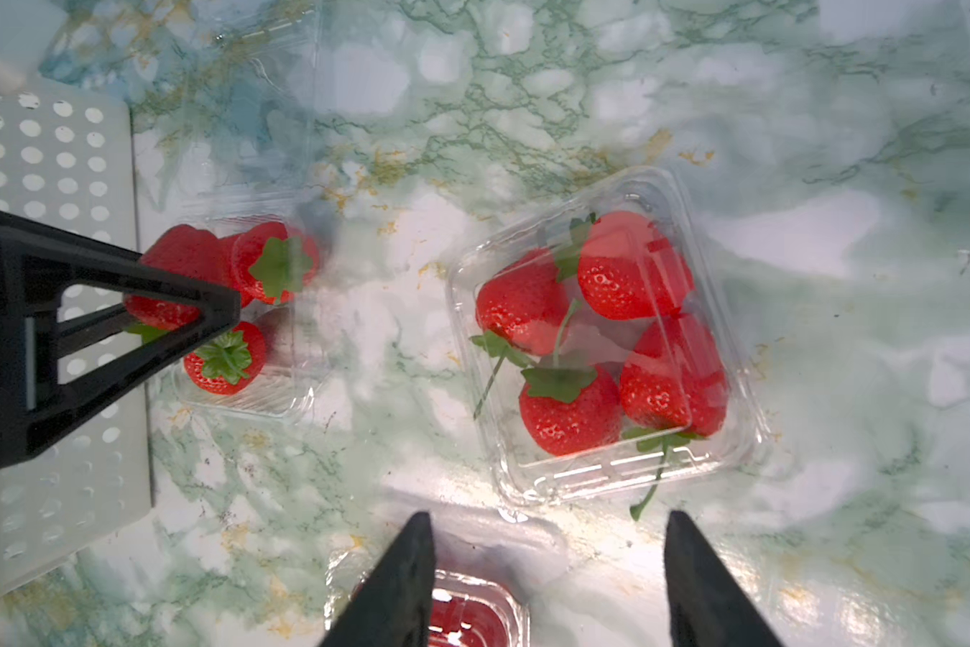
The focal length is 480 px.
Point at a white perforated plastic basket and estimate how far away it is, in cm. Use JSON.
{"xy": [31, 152], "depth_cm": 27.3}
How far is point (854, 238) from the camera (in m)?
0.175
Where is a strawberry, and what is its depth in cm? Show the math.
Location: (635, 278)
Opposite edges: (590, 228), (667, 316)
Apparent span = sqrt((667 - 590)**2 + (316 - 228)**2) = 117 px
Physical span ~ 4.0 cm
Distance = focal length * physical span / apparent span = 480 * 4.0 / 117 = 16.4 cm
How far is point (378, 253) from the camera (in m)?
0.251
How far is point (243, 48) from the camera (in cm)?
28.7
